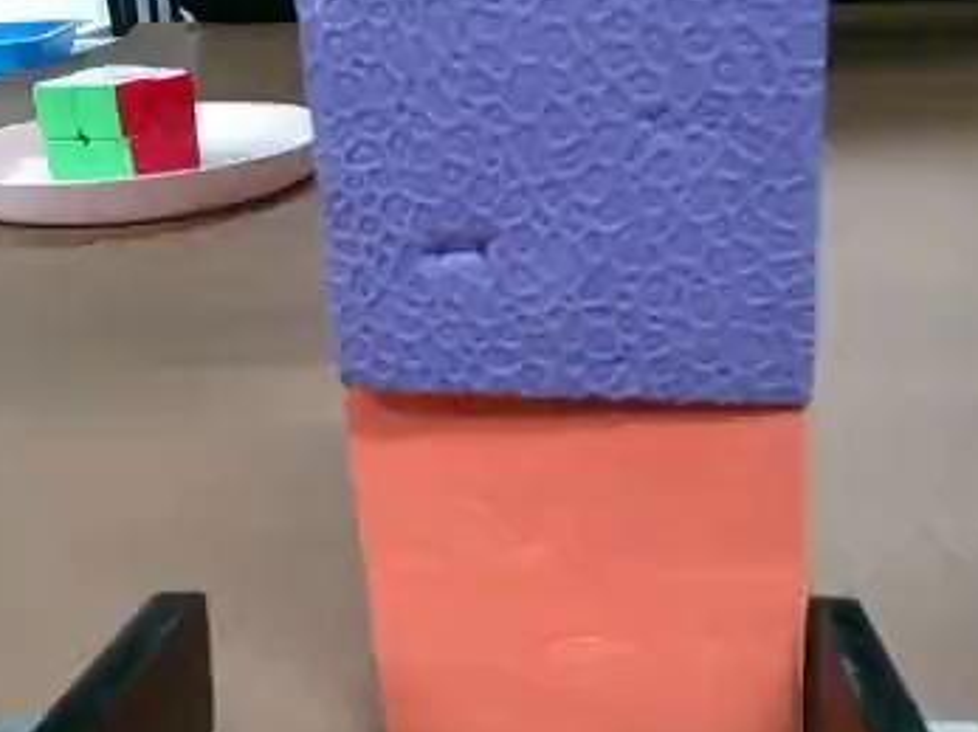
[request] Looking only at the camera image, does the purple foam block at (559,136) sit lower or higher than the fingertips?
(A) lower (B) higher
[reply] B
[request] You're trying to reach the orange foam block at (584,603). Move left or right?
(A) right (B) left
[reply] A
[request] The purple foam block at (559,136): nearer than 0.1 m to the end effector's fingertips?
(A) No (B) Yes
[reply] B
